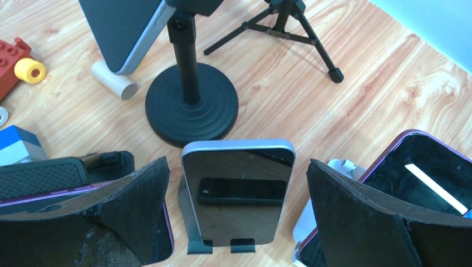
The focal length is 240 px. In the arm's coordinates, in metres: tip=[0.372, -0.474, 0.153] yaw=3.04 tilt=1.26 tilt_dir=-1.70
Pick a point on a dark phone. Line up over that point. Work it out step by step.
Dark phone: pixel (221, 191)
Where the gripper would land: (238, 163)
Error right in the picture ≈ -0.009 m
Error up in the picture ≈ -0.013 m
Picture right, in the arm's axes = (cos(yaw), sin(yaw)) = (cos(3.04), sin(3.04)) = (-0.995, 0.101)
Picture up, in the arm's axes = (-sin(yaw), cos(yaw)) = (-0.101, -0.995)
Move = error right · picture right + error up · picture up = -0.009 · (-0.995, 0.101) + (-0.013) · (-0.101, -0.995) = (0.010, 0.012) m
New position = tip + move = (0.372, -0.474) + (0.010, 0.012) = (0.382, -0.462) m
Distance to move = √(0.010² + 0.012²) = 0.016 m
Lined up before the move (within 0.02 m)? 0.016 < 0.02, so yes
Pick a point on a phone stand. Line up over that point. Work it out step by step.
Phone stand: pixel (192, 102)
Where the gripper would land: (238, 163)
Error right in the picture ≈ -0.045 m
Error up in the picture ≈ 0.097 m
Picture right, in the arm's axes = (cos(yaw), sin(yaw)) = (cos(3.04), sin(3.04)) = (-0.995, 0.101)
Picture up, in the arm's axes = (-sin(yaw), cos(yaw)) = (-0.101, -0.995)
Move = error right · picture right + error up · picture up = -0.045 · (-0.995, 0.101) + 0.097 · (-0.101, -0.995) = (0.035, -0.101) m
New position = tip + move = (0.372, -0.474) + (0.035, -0.101) = (0.407, -0.575) m
Distance to move = √(0.035² + (-0.101)²) = 0.107 m
Lined up before the move (within 0.02 m)? 0.107 ≥ 0.02, so no
